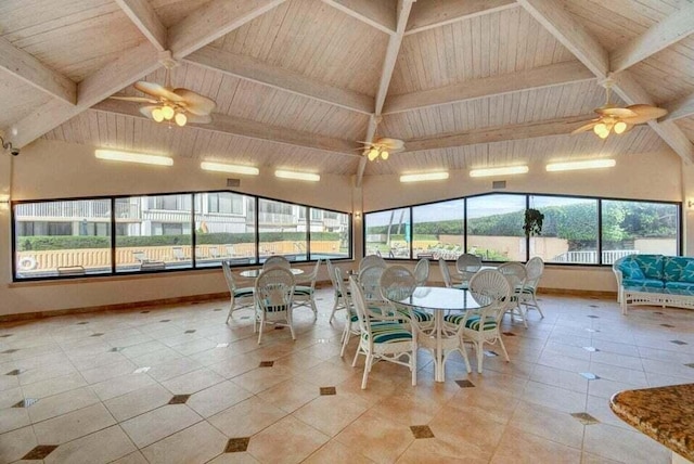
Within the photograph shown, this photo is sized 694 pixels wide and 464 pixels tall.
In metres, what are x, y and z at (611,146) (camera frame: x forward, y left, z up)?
(6.67, -5.46, 1.76)

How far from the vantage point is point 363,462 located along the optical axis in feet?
6.75

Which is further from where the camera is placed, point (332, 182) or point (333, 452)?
point (332, 182)

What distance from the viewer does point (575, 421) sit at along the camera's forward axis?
2480 millimetres

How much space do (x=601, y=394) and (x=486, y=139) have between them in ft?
16.6

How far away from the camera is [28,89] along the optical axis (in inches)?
171

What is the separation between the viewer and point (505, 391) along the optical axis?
293cm

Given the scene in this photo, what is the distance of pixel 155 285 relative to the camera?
6.44m

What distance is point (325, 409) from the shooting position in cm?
267

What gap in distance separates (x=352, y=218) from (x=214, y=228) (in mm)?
3830

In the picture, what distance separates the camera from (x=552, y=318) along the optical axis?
5348 millimetres

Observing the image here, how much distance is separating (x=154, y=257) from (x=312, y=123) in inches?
168

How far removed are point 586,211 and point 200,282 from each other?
8.71m

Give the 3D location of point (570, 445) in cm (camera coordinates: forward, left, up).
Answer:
(221, -154, -146)

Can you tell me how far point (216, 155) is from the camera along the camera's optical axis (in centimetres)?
698

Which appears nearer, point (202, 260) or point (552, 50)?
point (552, 50)

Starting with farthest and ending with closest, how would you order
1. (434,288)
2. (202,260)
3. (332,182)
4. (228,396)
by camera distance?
(332,182)
(202,260)
(434,288)
(228,396)

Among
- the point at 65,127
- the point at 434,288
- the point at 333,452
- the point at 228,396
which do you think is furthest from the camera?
the point at 65,127

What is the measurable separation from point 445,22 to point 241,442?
4.77 meters

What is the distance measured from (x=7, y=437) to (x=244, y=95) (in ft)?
17.2

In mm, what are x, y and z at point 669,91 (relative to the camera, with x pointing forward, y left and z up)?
(4832, -4833, 2104)

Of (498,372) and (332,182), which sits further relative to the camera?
(332,182)

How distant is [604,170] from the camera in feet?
22.8
